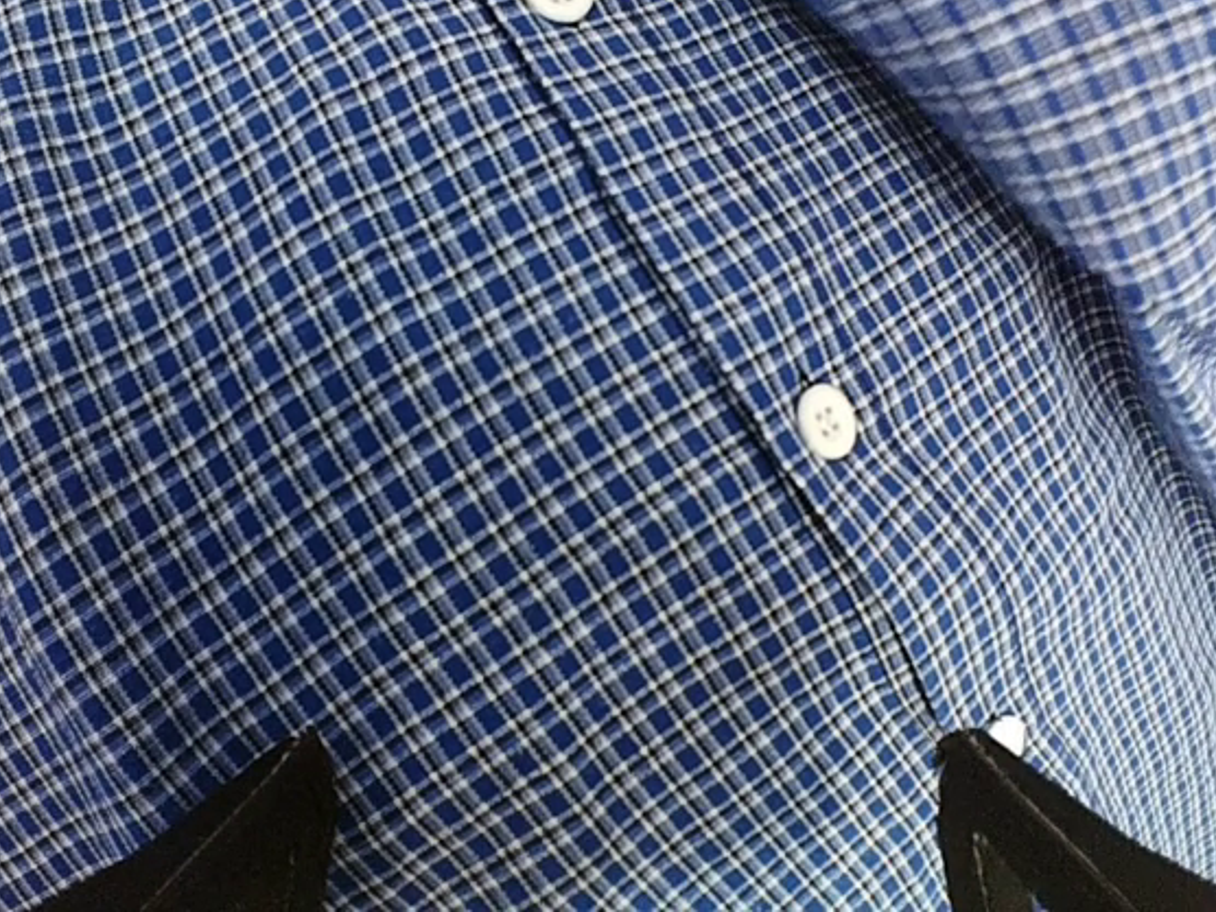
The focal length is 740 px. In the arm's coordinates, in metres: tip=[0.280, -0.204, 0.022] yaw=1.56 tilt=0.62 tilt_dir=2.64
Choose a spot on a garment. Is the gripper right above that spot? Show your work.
Garment: pixel (381, 316)
Spot straight below the gripper: (592, 737)
Gap right in the picture: about -0.033 m
Gap up in the picture: about 0.069 m
Picture right, in the arm's axes = (cos(yaw), sin(yaw)) = (cos(1.56), sin(1.56)) = (0.011, 1.000)
Picture up, in the arm's axes = (-sin(yaw), cos(yaw)) = (-1.000, 0.011)
Move = gap right * picture right + gap up * picture up = -0.033 * (0.011, 1.000) + 0.069 * (-1.000, 0.011) = (-0.069, -0.032) m
Goal = tip + move = (0.280, -0.204) + (-0.069, -0.032) = (0.211, -0.236) m
Distance to move = sqrt((-0.069)^2 + (-0.032)^2) = 0.076 m
Lined up (within 0.02 m)? 0.076 >= 0.02, so no
